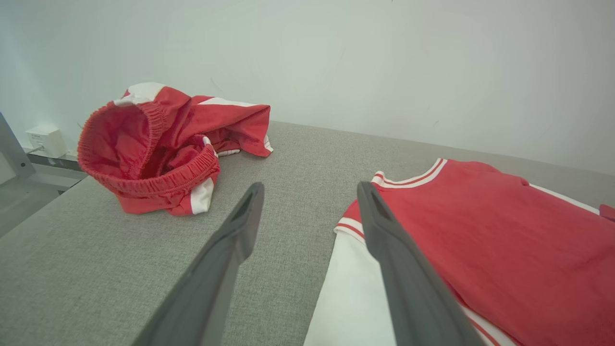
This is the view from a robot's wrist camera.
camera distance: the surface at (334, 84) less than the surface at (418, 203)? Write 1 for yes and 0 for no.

0

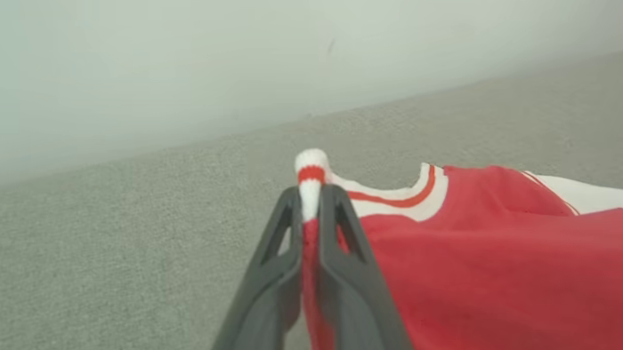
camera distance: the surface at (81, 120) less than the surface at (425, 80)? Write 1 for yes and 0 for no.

1

